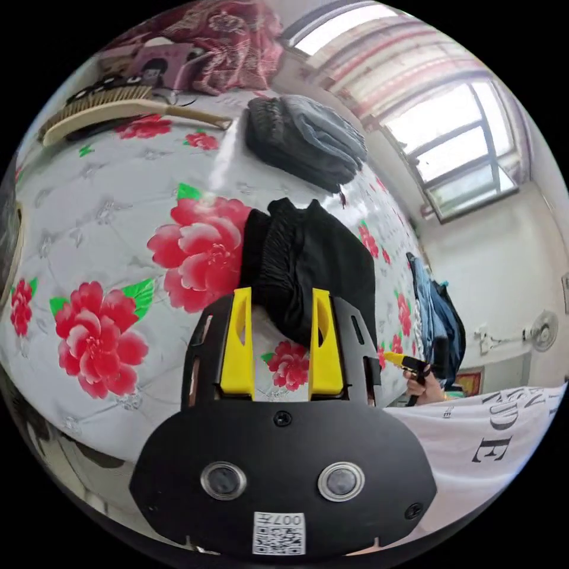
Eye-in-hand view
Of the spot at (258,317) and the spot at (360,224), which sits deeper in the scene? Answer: The spot at (360,224) is deeper.
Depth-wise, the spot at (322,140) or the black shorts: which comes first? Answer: The black shorts, it seems.
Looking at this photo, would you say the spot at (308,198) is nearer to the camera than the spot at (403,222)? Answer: Yes
